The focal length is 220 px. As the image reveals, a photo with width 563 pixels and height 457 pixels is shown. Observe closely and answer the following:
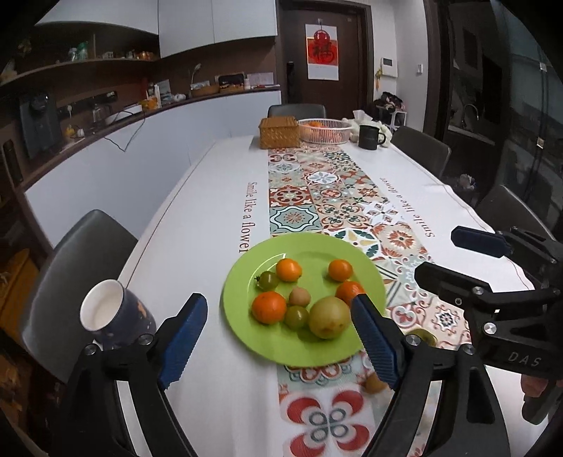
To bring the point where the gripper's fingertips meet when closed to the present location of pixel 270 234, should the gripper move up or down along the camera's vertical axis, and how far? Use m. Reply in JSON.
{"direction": "up", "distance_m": 0.044}

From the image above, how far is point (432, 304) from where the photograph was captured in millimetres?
254

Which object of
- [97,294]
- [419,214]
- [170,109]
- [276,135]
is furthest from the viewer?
[170,109]

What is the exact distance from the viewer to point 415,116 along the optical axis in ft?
4.833

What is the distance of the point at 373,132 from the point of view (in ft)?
2.435

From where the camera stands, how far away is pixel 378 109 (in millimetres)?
1734

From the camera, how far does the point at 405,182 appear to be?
55.8 centimetres

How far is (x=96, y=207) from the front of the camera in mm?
705

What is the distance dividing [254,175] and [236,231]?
0.266 m

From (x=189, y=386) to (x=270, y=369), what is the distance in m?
0.100

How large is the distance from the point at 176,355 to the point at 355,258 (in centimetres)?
29.1

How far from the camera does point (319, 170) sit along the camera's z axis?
0.616 metres

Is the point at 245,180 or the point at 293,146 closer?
the point at 245,180

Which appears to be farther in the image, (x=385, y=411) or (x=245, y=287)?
(x=245, y=287)

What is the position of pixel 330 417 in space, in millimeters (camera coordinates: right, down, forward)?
(54, 187, 166)

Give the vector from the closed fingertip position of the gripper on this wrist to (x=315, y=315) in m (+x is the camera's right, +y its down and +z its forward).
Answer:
(0.039, 0.047, 0.089)

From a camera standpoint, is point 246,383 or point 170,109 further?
point 170,109

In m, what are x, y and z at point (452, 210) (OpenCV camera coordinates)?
(0.467, -0.077, 0.442)

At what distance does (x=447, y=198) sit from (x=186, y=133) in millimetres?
1962

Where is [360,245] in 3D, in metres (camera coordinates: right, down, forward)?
(0.143, 0.011, 0.363)

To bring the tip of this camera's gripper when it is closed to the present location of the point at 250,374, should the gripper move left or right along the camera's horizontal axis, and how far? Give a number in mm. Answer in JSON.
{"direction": "left", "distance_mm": 33}

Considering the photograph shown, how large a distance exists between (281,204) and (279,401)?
38.6 centimetres

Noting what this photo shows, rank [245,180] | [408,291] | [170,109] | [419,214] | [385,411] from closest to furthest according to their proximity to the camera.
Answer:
[385,411] < [408,291] < [419,214] < [245,180] < [170,109]

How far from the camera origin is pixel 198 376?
0.207 meters

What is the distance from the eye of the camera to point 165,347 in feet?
0.231

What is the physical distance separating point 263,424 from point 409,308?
24.3cm

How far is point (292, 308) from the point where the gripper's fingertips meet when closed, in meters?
0.127
